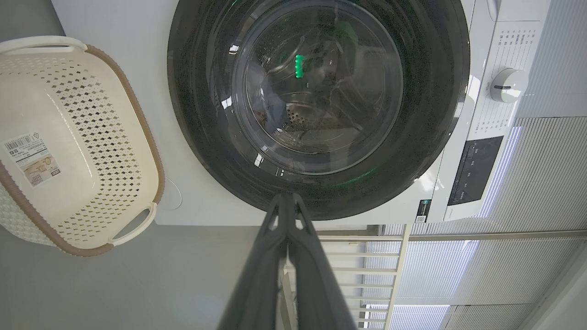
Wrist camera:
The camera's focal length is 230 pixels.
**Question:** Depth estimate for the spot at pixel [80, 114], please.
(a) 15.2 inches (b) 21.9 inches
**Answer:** (a)

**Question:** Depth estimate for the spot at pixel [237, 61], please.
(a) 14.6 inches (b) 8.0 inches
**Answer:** (a)

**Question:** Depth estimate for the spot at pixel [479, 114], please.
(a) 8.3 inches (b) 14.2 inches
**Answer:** (b)

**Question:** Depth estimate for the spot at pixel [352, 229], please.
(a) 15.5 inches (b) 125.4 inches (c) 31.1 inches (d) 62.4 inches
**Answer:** (d)

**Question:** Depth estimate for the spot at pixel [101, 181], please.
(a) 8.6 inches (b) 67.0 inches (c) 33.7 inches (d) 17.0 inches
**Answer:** (d)

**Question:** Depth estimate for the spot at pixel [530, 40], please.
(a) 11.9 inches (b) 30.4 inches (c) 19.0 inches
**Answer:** (a)

